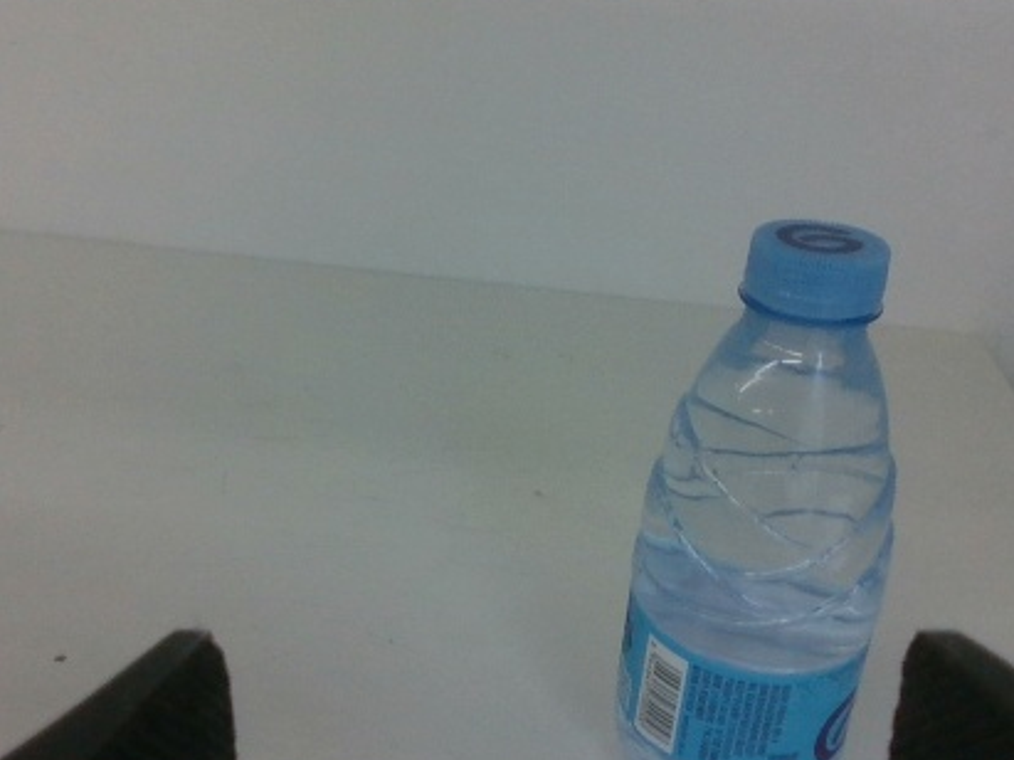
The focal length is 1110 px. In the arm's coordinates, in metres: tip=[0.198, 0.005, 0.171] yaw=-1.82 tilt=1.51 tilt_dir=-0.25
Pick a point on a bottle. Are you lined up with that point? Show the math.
Bottle: at (761, 558)
Going straight down, the gripper lands: below the image
Offset right in the image ≈ 0.055 m
Offset up in the image ≈ 0.132 m
Image right, in the arm's axes = (cos(yaw), sin(yaw)) = (cos(-1.82), sin(-1.82)) = (-0.247, -0.969)
Image up, in the arm's axes = (-sin(yaw), cos(yaw)) = (0.969, -0.247)
Move = offset right · image right + offset up · image up = 0.055 · (-0.247, -0.969) + 0.132 · (0.969, -0.247) = (0.114, -0.086) m
Goal = tip + move = (0.198, 0.005) + (0.114, -0.086) = (0.312, -0.081) m
Distance to move = √(0.114² + (-0.086)²) = 0.143 m
Lined up (within 0.02 m)? 0.143 ≥ 0.02, so no
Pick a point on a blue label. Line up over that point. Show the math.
Blue label: at (748, 726)
Going straight down, the gripper lands: below the image
Offset right in the image ≈ 0.057 m
Offset up in the image ≈ 0.128 m
Image right, in the arm's axes = (cos(yaw), sin(yaw)) = (cos(-1.82), sin(-1.82)) = (-0.247, -0.969)
Image up, in the arm's axes = (-sin(yaw), cos(yaw)) = (0.969, -0.247)
Move = offset right · image right + offset up · image up = 0.057 · (-0.247, -0.969) + 0.128 · (0.969, -0.247) = (0.110, -0.087) m
Goal = tip + move = (0.198, 0.005) + (0.110, -0.087) = (0.308, -0.082) m
Distance to move = √(0.110² + (-0.087)²) = 0.140 m
Lined up before the move (within 0.02 m)? 0.140 ≥ 0.02, so no
